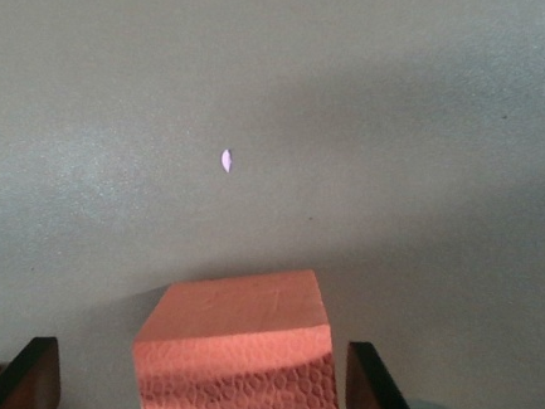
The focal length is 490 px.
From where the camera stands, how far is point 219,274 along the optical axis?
0.676 feet

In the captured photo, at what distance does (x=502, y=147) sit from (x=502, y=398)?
0.103 m

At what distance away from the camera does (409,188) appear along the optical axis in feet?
0.656

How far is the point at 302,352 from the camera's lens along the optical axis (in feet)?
0.475

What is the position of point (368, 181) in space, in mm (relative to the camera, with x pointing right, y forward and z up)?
(38, 200, 9)

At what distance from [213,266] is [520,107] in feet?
0.451

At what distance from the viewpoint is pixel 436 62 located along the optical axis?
0.193 m

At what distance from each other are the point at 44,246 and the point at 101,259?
0.026 metres

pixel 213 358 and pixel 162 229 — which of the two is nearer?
pixel 213 358

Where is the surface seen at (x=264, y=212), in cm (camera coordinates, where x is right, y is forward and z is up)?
(-0.3, 20.2, -0.3)

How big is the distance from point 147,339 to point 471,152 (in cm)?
14.1

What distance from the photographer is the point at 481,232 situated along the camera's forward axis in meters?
0.202

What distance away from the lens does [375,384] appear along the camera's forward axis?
128 millimetres

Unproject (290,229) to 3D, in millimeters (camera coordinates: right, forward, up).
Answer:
(7, 203, -10)

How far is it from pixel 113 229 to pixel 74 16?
90 millimetres

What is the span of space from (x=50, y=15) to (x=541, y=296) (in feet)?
0.757

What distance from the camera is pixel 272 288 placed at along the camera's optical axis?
18.4 cm

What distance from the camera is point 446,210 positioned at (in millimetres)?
201

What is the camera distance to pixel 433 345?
8.20 inches
